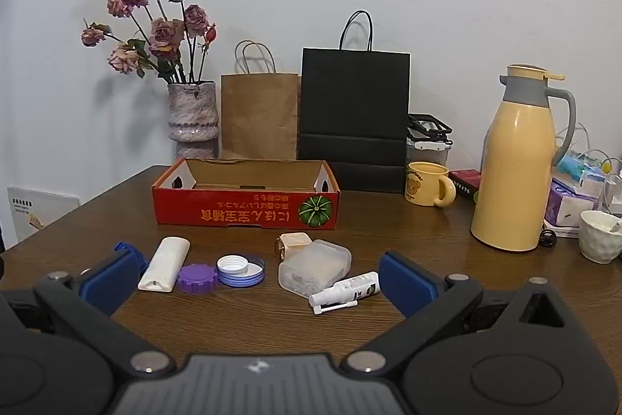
What depth would a depth sensor at the camera report for the yellow mug seen at (427, 178)? Answer in a sentence. The camera depth at the yellow mug seen at (427, 178) is 73cm.
i need the depth for the black paper bag seen at (353, 93)
Answer in a sentence. Measured from the camera, the black paper bag seen at (353, 93) is 81cm away.
Taking depth into account, what's the distance between the black paper bag seen at (353, 93) and the yellow mug seen at (427, 178)? Answer in a sentence. From the black paper bag seen at (353, 93) to the yellow mug seen at (427, 178) it is 25cm.
What's the real length of the translucent container seen at (323, 263), longest dimension? Answer in a sentence. The estimate for the length of the translucent container seen at (323, 263) is 10cm.
